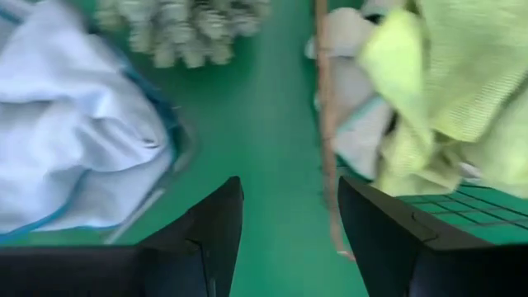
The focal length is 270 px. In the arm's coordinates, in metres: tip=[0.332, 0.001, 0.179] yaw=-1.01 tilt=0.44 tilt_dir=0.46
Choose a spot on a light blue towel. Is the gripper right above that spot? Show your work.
Light blue towel: at (66, 124)
Going straight down, the gripper lands at: (265, 179)
Gap right in the picture ~ -0.160 m
Gap up in the picture ~ 0.045 m
Picture right, in the arm's axes = (cos(yaw), sin(yaw)) = (cos(-1.01), sin(-1.01)) = (0.532, -0.847)
Picture up, in the arm's axes = (-sin(yaw), cos(yaw)) = (0.847, 0.532)
Move = gap right * picture right + gap up * picture up = -0.160 * (0.532, -0.847) + 0.045 * (0.847, 0.532) = (-0.047, 0.159) m
Target = tip + move = (0.332, 0.001) + (-0.047, 0.159) = (0.285, 0.160) m
Distance to move = sqrt((-0.047)**2 + 0.159**2) = 0.166 m
Lined up (within 0.02 m)? 0.166 >= 0.02, so no
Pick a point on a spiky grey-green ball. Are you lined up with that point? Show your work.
Spiky grey-green ball: at (177, 25)
Going straight down, the gripper lands at: (265, 179)
Gap right in the picture ~ -0.069 m
Gap up in the picture ~ 0.112 m
Picture right, in the arm's axes = (cos(yaw), sin(yaw)) = (cos(-1.01), sin(-1.01)) = (0.532, -0.847)
Picture up, in the arm's axes = (-sin(yaw), cos(yaw)) = (0.847, 0.532)
Move = gap right * picture right + gap up * picture up = -0.069 * (0.532, -0.847) + 0.112 * (0.847, 0.532) = (0.058, 0.118) m
Target = tip + move = (0.332, 0.001) + (0.058, 0.118) = (0.390, 0.119) m
Distance to move = sqrt(0.058**2 + 0.118**2) = 0.131 m
Lined up (within 0.02 m)? 0.131 >= 0.02, so no
